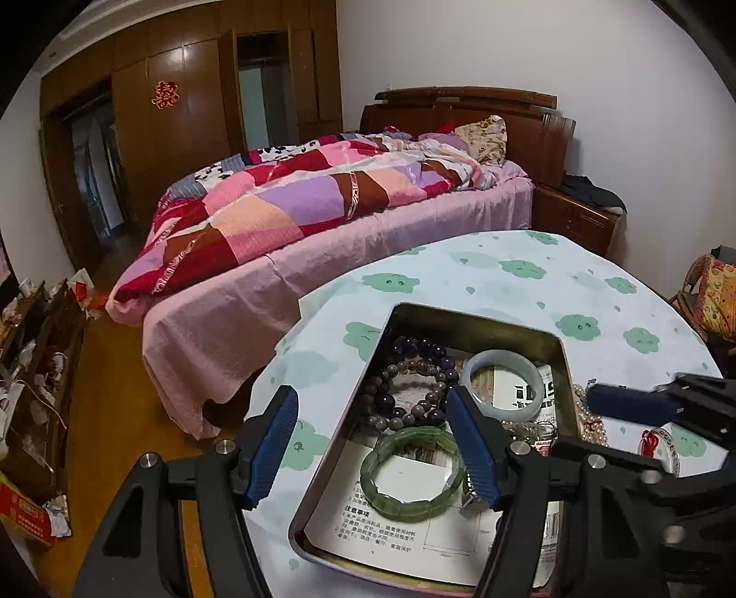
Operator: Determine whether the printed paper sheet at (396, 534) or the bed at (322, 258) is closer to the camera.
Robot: The printed paper sheet
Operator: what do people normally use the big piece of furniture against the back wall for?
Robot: sleeping
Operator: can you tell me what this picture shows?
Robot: a bedroom with a patchwork quilt on a bed and, in front, a cloth-covered table holding a metal tin of bangles and beaded bracelets, with dark gripper jaws in view.
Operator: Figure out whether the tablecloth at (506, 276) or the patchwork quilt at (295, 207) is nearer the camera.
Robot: The tablecloth
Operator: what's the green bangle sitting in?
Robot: a rectangular metal tin
